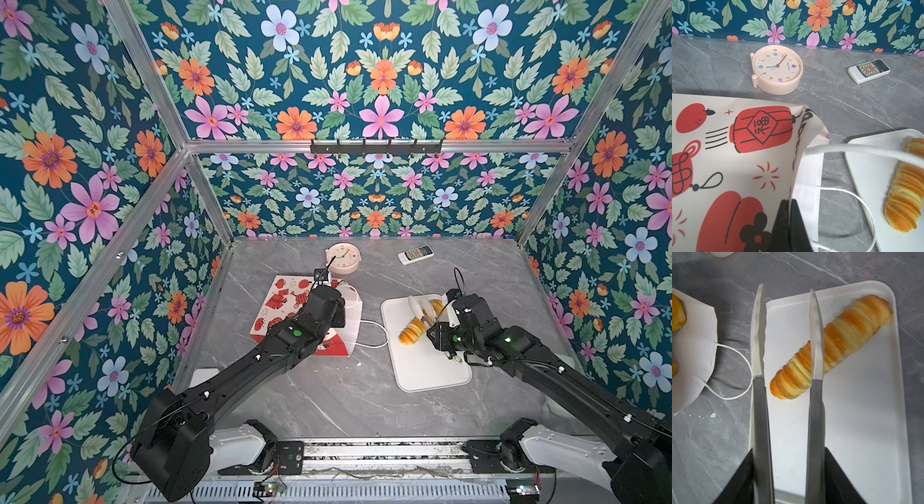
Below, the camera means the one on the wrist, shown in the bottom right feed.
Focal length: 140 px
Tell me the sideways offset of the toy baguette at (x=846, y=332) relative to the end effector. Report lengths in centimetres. 8.0 centimetres right, roughly.
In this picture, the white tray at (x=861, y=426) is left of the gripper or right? Should be right.
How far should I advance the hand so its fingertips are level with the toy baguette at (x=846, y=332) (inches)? Roughly 5.2 inches.
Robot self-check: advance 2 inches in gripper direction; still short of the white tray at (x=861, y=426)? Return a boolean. true
